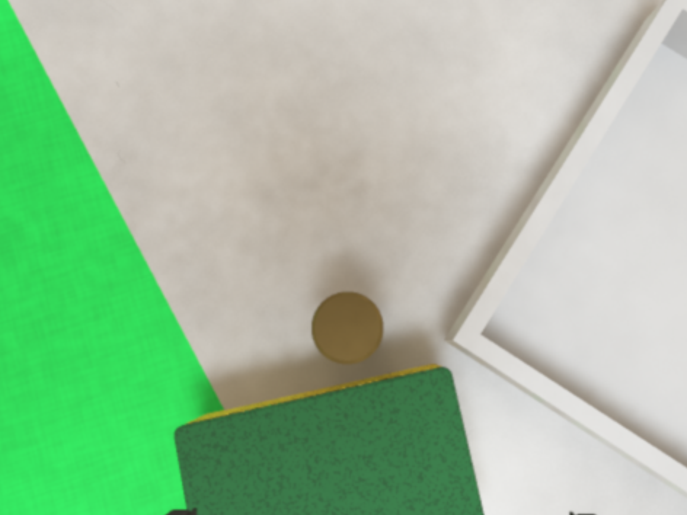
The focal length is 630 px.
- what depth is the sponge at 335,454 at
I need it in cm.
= 22.2
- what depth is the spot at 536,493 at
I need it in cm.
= 25.3
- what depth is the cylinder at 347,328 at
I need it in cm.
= 22.8
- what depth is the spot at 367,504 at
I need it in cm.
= 21.9
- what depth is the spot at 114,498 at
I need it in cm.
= 26.0
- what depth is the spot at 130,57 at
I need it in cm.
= 28.4
